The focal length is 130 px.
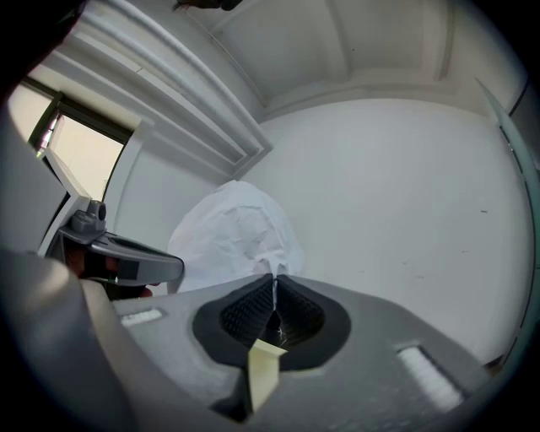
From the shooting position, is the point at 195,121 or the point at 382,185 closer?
the point at 382,185

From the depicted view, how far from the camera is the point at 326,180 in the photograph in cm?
90.1

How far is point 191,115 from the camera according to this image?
2.932 ft

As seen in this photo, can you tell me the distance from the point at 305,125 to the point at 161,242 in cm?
173.7

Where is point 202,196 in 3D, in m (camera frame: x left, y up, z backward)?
(0.703, 0.182, -1.211)

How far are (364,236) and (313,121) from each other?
1.177 meters

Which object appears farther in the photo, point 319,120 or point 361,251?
point 319,120

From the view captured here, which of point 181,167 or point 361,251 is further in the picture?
point 181,167

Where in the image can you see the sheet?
(232, 227)

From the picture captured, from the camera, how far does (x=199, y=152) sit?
1.151 m

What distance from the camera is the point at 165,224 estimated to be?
0.895m

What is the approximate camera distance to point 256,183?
1.267 m

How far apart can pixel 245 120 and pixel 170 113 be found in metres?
0.726

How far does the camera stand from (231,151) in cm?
143.7

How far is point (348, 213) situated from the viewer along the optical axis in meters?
0.771

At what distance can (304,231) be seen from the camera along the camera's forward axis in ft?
2.938

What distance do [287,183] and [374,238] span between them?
0.768m

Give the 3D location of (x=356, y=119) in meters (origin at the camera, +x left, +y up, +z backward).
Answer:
(-0.772, 0.859, -0.868)
